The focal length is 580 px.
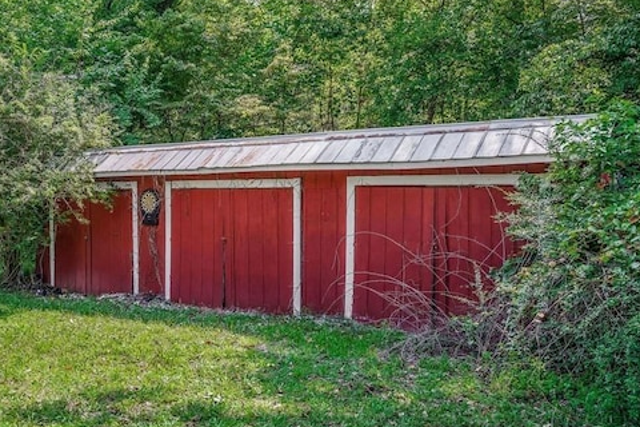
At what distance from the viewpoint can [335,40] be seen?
1538 centimetres

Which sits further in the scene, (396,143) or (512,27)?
(512,27)

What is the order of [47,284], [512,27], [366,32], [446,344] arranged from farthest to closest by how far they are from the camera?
[366,32] → [512,27] → [47,284] → [446,344]

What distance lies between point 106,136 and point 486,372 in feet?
23.4

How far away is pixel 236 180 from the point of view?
7295mm

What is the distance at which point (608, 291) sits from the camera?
363 cm

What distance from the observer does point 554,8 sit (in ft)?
39.7

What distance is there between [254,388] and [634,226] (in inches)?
103

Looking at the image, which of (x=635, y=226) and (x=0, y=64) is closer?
(x=635, y=226)

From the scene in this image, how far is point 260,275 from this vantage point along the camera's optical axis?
714 centimetres

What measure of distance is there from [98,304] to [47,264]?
2585 millimetres

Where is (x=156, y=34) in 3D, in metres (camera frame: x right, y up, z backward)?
(-4.01, 4.40, -14.05)

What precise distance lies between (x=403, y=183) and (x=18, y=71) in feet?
20.0

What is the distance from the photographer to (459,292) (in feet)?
19.2

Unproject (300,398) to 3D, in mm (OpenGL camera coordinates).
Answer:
(-128, -1213, -3814)

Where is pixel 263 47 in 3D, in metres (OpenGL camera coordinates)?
(-1.58, 4.61, -15.95)

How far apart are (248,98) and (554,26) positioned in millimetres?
6863

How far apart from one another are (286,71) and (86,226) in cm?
758

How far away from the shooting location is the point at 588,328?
3672mm

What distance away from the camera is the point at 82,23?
12.1m

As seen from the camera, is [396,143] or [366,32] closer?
[396,143]

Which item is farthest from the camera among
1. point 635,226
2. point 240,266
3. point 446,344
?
point 240,266

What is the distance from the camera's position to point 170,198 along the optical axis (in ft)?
25.8
